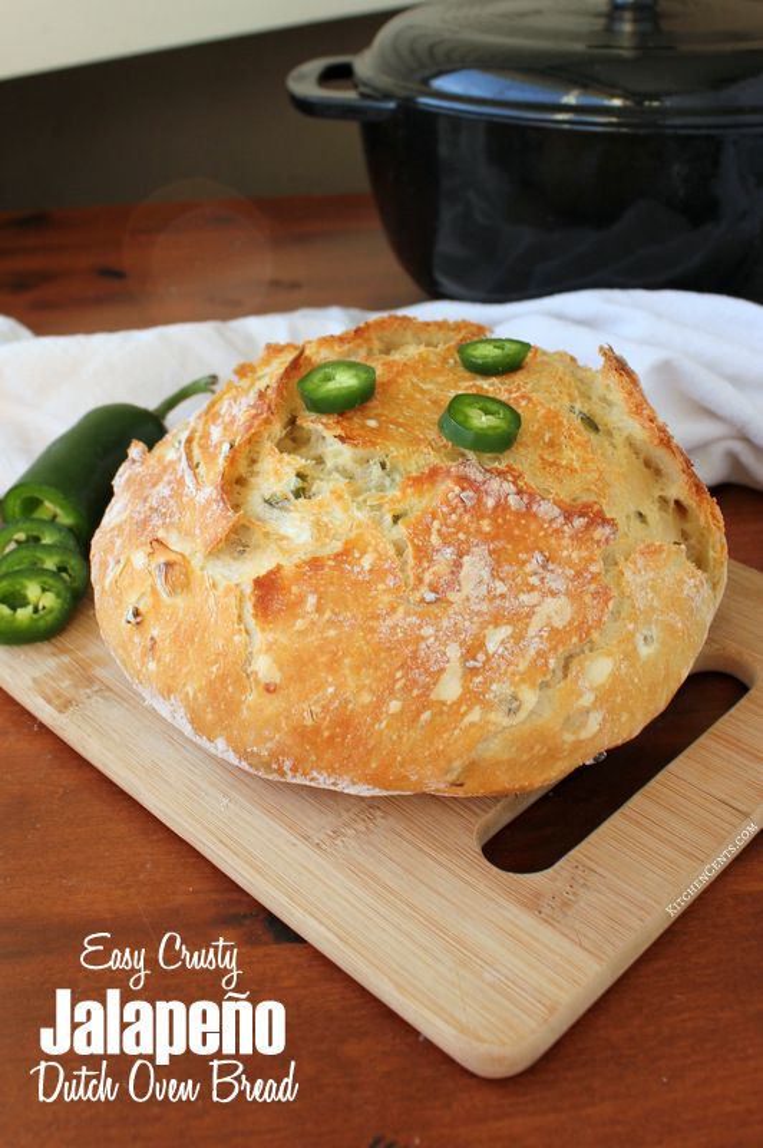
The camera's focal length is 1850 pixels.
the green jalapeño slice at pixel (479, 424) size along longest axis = 2.5 centimetres
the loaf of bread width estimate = 19.6 centimetres
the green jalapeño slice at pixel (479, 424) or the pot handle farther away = the pot handle
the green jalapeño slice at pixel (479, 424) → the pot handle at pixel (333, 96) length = 25.4 centimetres
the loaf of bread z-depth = 56.6 centimetres
